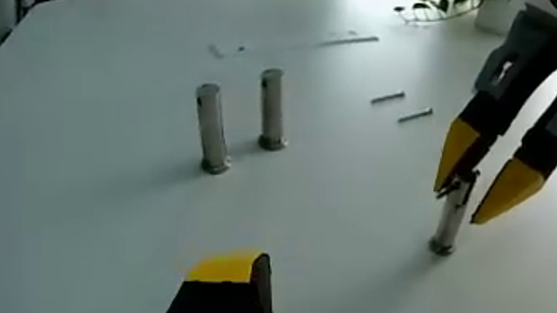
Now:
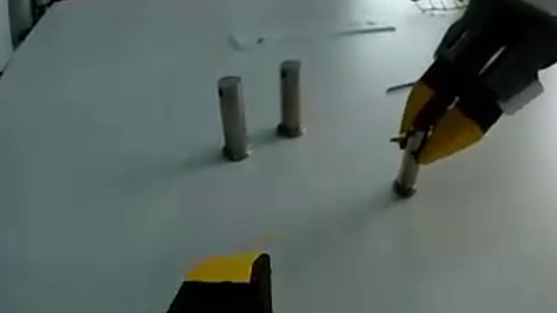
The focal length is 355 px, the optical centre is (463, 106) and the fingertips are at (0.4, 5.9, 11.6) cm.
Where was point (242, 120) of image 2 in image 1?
[221, 131]
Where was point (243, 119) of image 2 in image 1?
[221, 130]
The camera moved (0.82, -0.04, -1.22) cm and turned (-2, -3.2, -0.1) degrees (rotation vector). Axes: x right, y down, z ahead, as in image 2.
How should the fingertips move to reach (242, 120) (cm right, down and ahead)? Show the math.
In image 1: (221, 131)
Lens distortion: too large to triangulate
Depth by eye ≈ 23.6 cm
Right of the camera ≈ -17.1 cm
Down from the camera ≈ 1.1 cm
Offset = (right, down, depth) - fingertips = (-17.1, 1.1, 23.6) - (0.4, 5.9, 11.6) = (-17.5, -4.8, 12.0) cm
Between the fingers? no
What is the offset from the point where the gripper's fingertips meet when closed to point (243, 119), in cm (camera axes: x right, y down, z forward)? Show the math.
In image 1: (221, 130)
Lens distortion: too large to triangulate
Depth by eye ≈ 23.8 cm
Right of the camera ≈ -17.2 cm
Down from the camera ≈ 1.0 cm
Offset = (right, down, depth) - fingertips = (-17.2, 1.0, 23.8) - (0.4, 5.9, 11.6) = (-17.6, -4.9, 12.2) cm
Between the fingers? no
